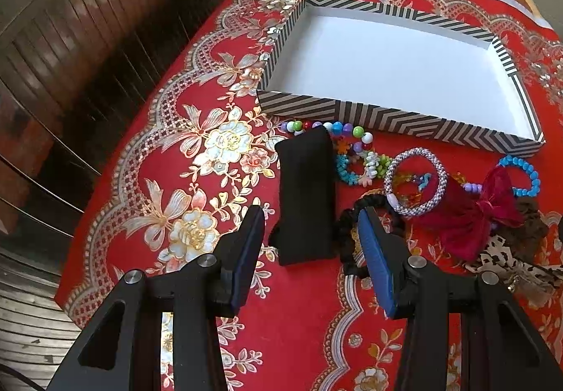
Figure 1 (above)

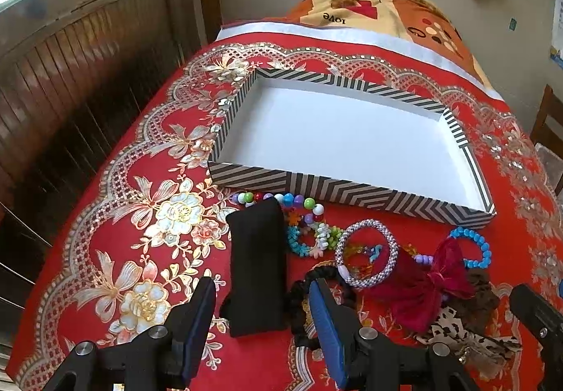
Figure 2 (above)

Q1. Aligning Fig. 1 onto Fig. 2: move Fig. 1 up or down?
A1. down

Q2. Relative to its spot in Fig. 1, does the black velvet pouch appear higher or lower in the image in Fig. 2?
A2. lower

